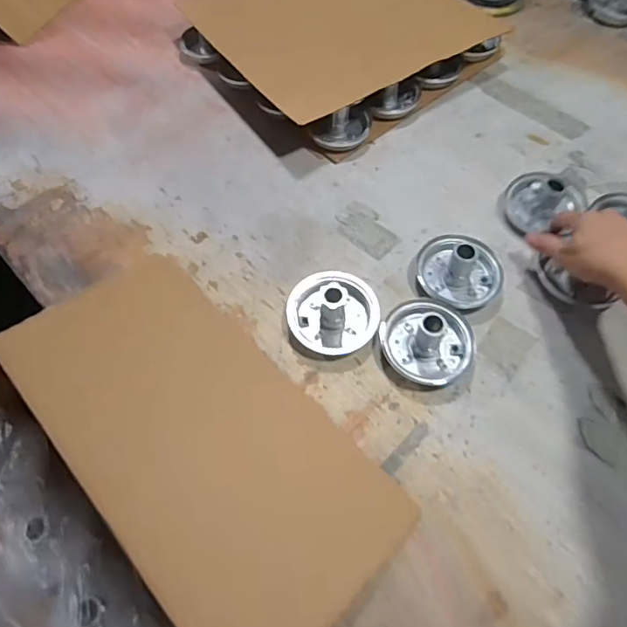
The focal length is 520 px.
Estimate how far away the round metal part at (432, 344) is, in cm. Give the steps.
Endpoints: (379, 344), (474, 344)
Actual size ≈ 9.7 cm
Apparent size = 474 - 379 = 95 px
Depth = focal length * actual size / apparent size = 520 * 9.7 / 95 = 53.1 cm
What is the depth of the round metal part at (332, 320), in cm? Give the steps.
Endpoints: (285, 314), (380, 314)
Actual size ≈ 10.1 cm
Apparent size = 380 - 285 = 95 px
Depth = focal length * actual size / apparent size = 520 * 10.1 / 95 = 55.3 cm
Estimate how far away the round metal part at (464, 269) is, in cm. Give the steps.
Endpoints: (415, 274), (503, 274)
Actual size ≈ 9.8 cm
Apparent size = 503 - 415 = 88 px
Depth = focal length * actual size / apparent size = 520 * 9.8 / 88 = 57.9 cm
